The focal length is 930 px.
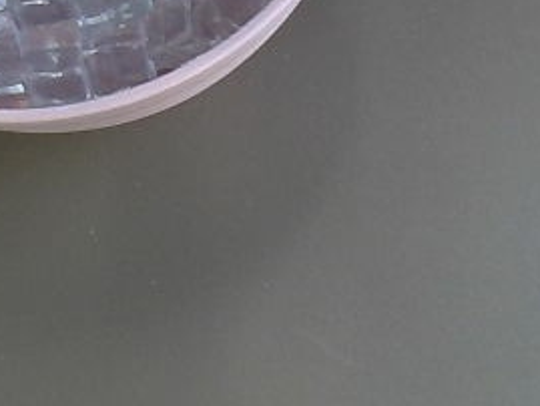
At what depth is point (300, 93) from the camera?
347 millimetres

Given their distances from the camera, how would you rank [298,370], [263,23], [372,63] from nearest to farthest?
1. [263,23]
2. [298,370]
3. [372,63]

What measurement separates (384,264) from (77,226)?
0.112m

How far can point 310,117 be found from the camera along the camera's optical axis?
345 mm

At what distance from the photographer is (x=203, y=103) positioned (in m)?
0.347

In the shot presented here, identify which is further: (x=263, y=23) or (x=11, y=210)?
(x=11, y=210)

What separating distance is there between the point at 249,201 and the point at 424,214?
0.208ft

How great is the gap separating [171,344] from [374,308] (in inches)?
2.91

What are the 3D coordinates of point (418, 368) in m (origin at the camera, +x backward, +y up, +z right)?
(-0.326, -0.059, 0.053)

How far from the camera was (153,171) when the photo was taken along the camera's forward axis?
343 millimetres

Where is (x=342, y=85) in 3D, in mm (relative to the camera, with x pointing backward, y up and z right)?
(-347, 43, 26)

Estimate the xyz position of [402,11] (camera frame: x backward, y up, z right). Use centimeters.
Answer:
(-35.2, 7.0, 4.9)

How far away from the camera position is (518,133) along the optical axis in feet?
1.122

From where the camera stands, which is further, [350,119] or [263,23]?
[350,119]

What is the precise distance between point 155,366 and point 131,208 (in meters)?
0.059

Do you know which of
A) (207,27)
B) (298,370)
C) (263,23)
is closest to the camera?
(263,23)

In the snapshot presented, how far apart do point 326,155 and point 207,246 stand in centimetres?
5.4

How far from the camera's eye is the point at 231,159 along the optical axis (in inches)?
13.50

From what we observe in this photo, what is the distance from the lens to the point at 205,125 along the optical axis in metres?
0.346

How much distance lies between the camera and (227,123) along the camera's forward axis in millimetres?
346

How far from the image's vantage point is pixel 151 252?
0.337 metres

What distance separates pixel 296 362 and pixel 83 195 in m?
0.099
